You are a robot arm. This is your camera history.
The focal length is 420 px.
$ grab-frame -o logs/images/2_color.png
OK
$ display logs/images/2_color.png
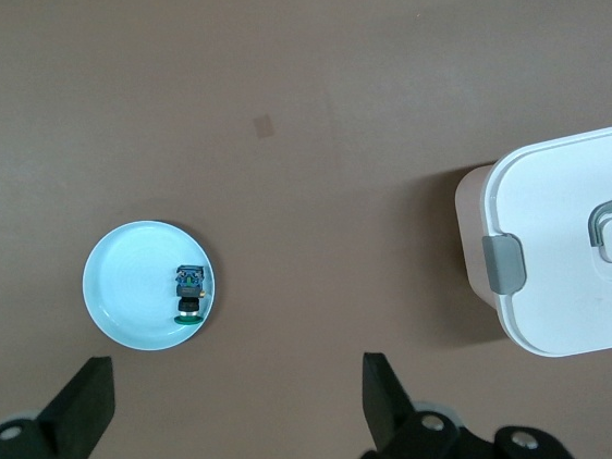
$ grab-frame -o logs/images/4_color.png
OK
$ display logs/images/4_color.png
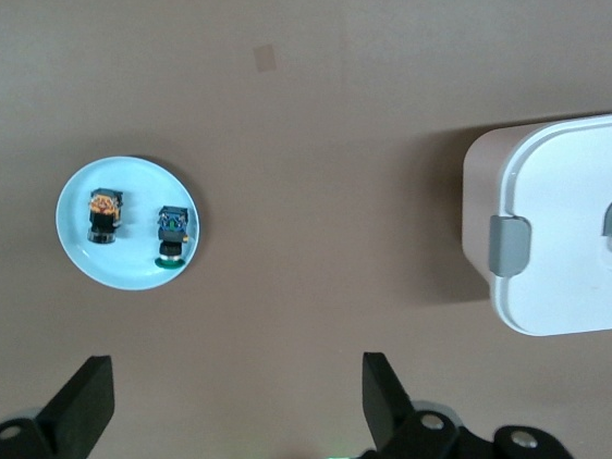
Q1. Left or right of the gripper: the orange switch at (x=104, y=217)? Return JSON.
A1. {"answer": "left"}

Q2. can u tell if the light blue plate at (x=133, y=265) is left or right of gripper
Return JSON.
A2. {"answer": "left"}

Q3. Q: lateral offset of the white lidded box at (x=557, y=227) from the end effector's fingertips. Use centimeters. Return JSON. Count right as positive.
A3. {"right_cm": 30.0}

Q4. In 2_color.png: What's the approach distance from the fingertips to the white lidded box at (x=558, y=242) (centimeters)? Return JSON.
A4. {"answer_cm": 28.2}

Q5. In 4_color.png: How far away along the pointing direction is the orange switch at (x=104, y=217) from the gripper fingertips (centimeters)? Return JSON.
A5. {"answer_cm": 36.5}

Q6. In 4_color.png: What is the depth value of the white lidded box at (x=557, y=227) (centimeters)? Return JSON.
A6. {"answer_cm": 41.8}

